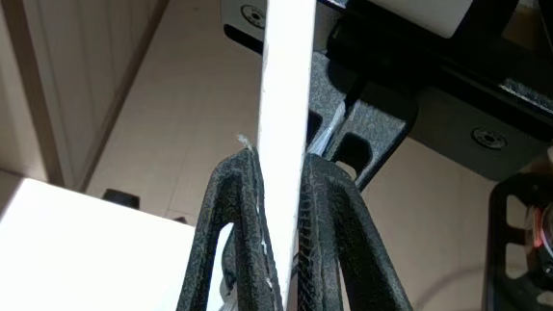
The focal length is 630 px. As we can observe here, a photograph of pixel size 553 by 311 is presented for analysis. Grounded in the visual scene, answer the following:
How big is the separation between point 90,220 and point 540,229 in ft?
1.155

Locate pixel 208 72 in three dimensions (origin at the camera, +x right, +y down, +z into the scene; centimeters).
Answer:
(-17.8, -20.9, 161.4)

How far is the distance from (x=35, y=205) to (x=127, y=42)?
3.585ft

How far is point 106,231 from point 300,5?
0.942ft

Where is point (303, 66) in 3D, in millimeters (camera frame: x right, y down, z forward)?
(5, -16, 120)

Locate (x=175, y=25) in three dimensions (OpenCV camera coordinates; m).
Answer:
(-0.272, -0.344, 1.681)

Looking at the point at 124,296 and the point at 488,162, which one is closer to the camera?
the point at 488,162

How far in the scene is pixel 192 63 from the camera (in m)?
1.618

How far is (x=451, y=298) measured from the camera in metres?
1.225

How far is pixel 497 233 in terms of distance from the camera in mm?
540

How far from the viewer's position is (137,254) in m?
0.368

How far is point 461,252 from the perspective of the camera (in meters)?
1.299

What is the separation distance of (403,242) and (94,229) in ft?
3.250

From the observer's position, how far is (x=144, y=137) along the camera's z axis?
1.454 m

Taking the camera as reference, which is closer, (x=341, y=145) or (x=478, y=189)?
(x=341, y=145)

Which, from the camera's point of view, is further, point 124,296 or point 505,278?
point 505,278

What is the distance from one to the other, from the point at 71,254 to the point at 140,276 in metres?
0.043

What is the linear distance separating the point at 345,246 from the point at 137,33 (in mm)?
1446

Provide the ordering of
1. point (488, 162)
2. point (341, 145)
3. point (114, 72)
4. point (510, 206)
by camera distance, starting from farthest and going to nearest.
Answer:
point (114, 72) > point (510, 206) > point (488, 162) > point (341, 145)

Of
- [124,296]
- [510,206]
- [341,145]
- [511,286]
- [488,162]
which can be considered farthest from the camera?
[510,206]

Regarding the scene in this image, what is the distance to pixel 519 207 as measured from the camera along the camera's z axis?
55.1 cm

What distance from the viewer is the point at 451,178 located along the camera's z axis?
55.75 inches

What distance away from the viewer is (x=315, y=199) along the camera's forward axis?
112 millimetres
